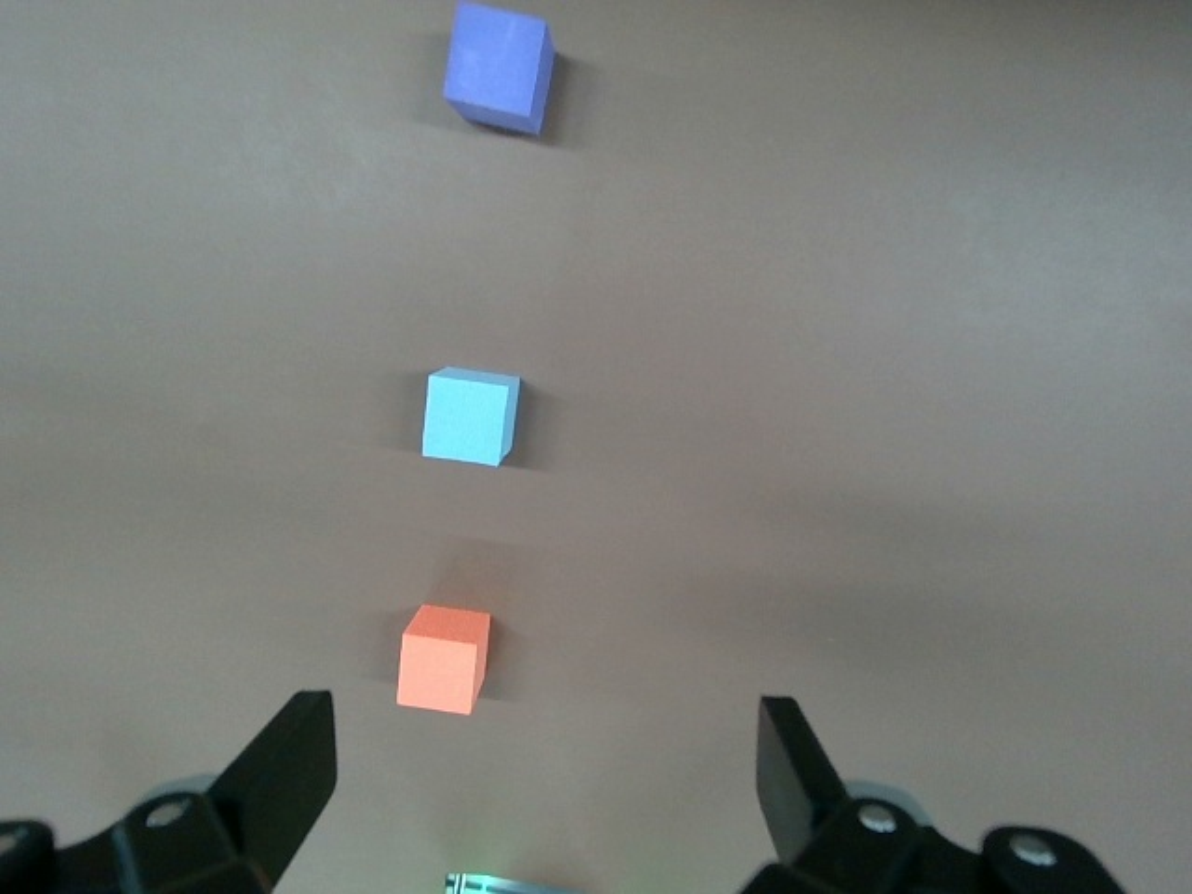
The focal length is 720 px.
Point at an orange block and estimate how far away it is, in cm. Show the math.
Pixel: (444, 641)
Endpoints: (437, 708), (449, 607)
Size in pixels = √((449 − 437)² + (708 − 607)²) = 102 px
Real size ≈ 8.2 cm
Depth = focal length × real size ÷ size in pixels = 720 × 8.2 ÷ 102 = 57.9 cm
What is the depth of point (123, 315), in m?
0.575
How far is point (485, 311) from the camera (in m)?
0.569
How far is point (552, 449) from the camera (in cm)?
59.1
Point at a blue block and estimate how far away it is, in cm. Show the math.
Pixel: (470, 401)
Endpoints: (464, 460), (476, 371)
Size in pixels = √((476 − 464)² + (460 − 371)²) = 90 px
Real size ≈ 6.6 cm
Depth = focal length × real size ÷ size in pixels = 720 × 6.6 ÷ 90 = 52.8 cm
